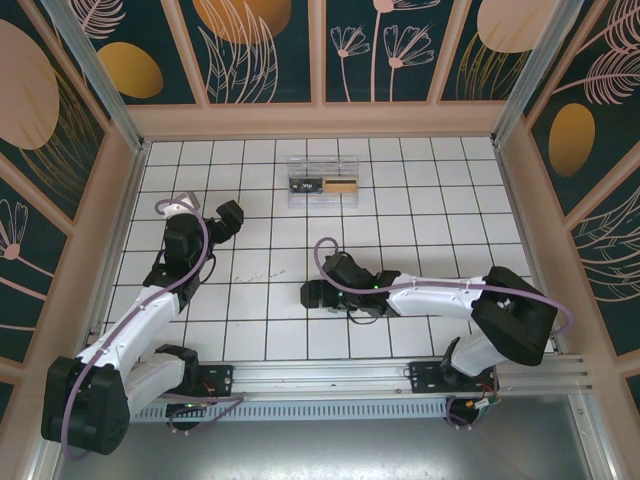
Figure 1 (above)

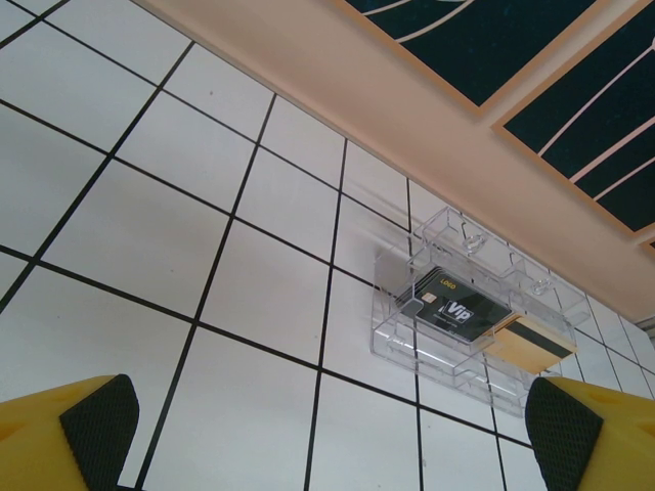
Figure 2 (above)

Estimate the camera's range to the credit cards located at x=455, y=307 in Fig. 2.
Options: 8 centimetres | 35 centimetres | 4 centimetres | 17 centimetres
35 centimetres
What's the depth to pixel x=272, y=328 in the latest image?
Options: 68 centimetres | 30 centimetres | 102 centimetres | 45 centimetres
30 centimetres
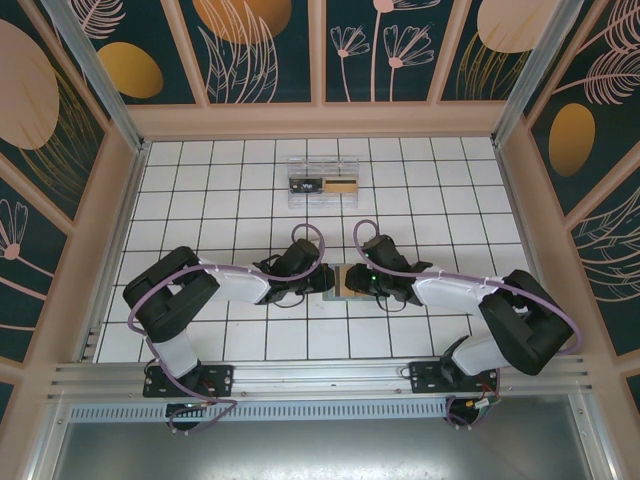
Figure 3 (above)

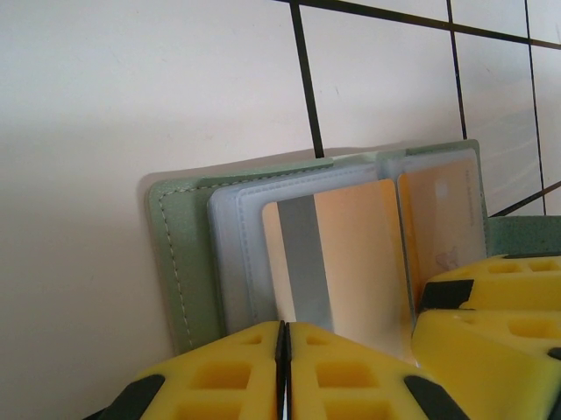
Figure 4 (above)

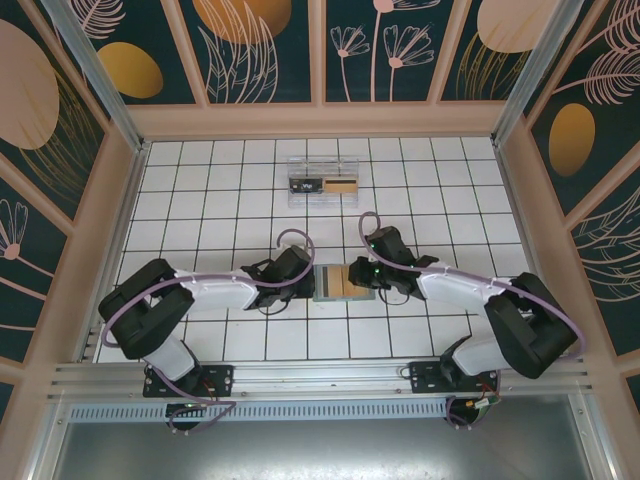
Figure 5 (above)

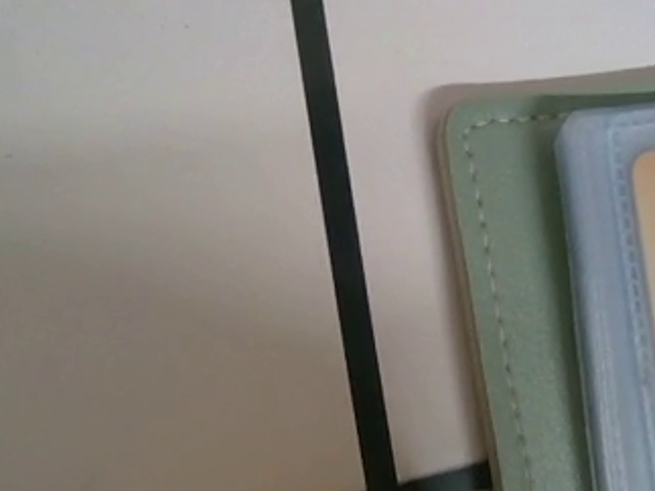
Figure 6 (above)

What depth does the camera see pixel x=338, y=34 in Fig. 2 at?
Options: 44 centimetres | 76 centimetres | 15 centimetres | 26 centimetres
44 centimetres
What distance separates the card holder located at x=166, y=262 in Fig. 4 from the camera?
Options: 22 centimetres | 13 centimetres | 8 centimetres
8 centimetres
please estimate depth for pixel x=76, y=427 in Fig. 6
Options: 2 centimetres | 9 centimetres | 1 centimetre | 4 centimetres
9 centimetres
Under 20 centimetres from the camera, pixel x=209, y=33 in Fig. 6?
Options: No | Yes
Yes
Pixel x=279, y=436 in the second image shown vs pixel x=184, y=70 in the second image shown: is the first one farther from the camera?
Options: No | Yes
No
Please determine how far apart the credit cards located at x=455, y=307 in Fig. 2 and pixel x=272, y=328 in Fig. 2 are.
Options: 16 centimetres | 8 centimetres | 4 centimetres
16 centimetres
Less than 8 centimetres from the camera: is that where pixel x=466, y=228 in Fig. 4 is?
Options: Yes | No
No
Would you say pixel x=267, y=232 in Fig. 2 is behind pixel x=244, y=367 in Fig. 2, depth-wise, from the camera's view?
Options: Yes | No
Yes
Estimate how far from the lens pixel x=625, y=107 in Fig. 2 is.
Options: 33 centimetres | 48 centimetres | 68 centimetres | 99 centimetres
48 centimetres
